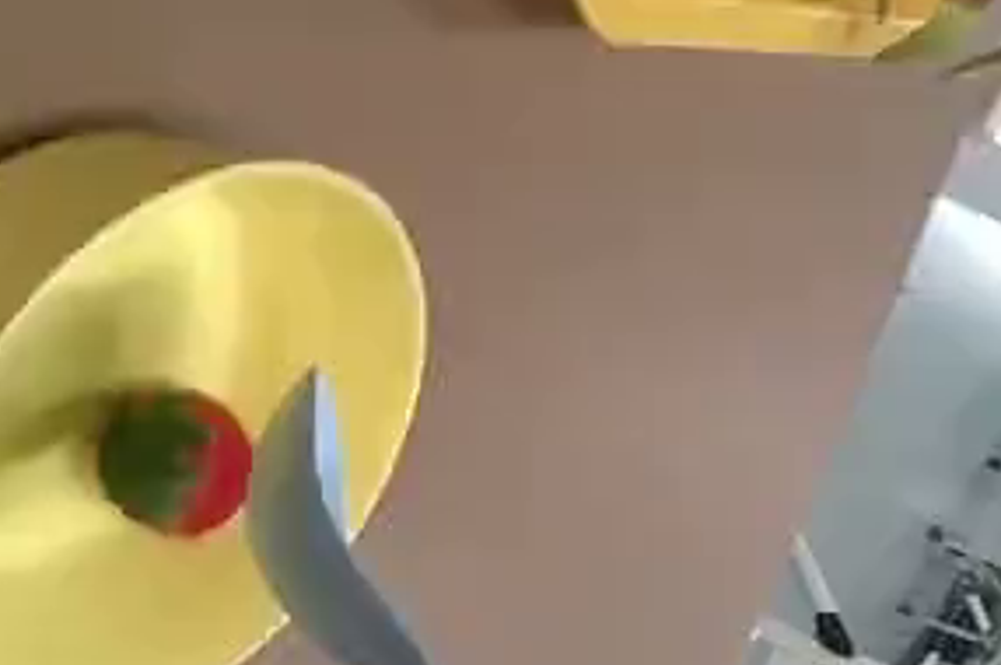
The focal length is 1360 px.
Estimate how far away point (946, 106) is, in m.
0.633
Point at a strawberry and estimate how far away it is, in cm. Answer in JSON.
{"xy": [176, 460], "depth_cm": 27.8}
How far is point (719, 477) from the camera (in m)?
0.634
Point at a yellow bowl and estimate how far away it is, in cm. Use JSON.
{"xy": [33, 579], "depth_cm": 28.1}
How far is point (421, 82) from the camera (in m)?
0.322
